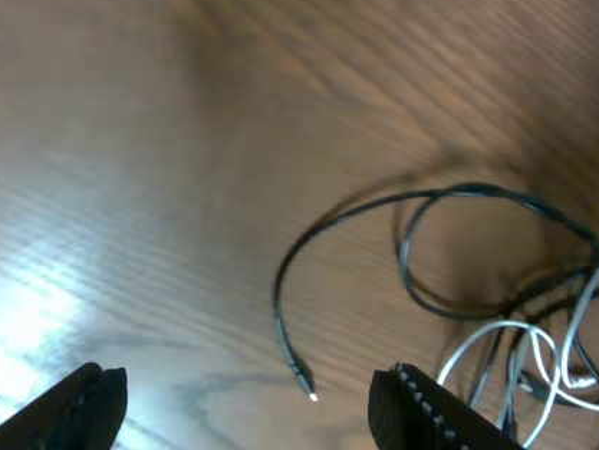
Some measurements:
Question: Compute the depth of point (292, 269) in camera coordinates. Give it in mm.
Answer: 310mm

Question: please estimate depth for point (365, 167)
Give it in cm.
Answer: 31.1cm

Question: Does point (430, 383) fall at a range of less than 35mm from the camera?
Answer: no

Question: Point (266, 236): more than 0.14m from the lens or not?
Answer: yes

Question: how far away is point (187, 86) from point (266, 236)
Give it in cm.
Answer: 10.4cm

